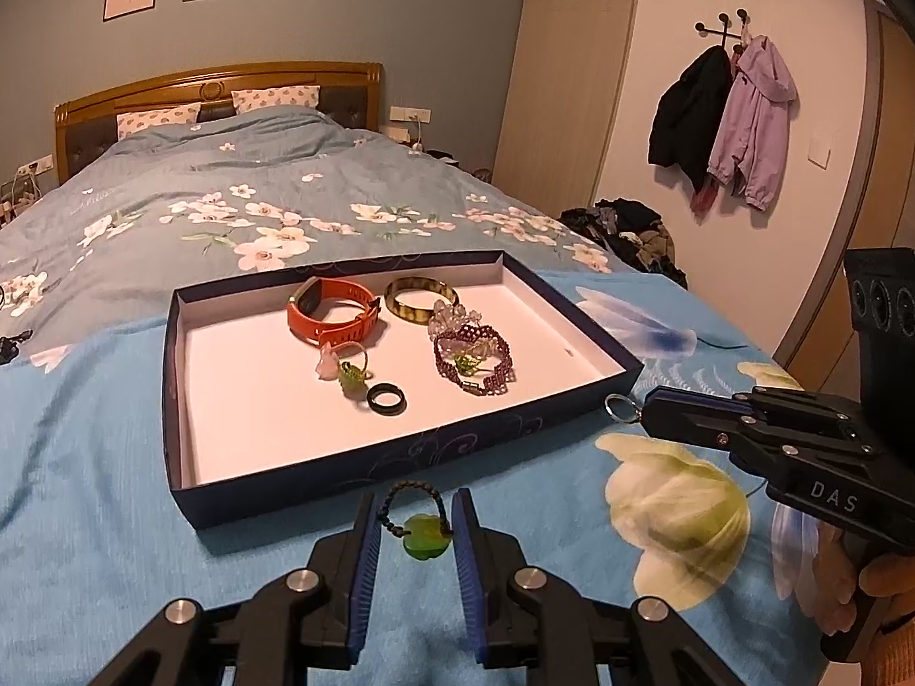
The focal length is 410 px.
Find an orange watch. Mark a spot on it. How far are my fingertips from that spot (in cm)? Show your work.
Where the fingertips would meet: at (413, 505), depth ≈ 13.1 cm
Orange watch: at (319, 289), depth ≈ 30.3 cm
Ahead = object depth − fingertip depth = 30.3 − 13.1 = 17.2 cm
Right of the fingertips ≈ -7.3 cm
Down from the fingertips ≈ -12.0 cm
Distance = √(ahead² + right² + down²) = √(17.2² + (-7.3)² + (-12.0)²) = 22.2 cm
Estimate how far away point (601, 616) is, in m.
0.070
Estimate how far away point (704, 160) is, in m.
1.034
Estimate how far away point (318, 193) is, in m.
0.876
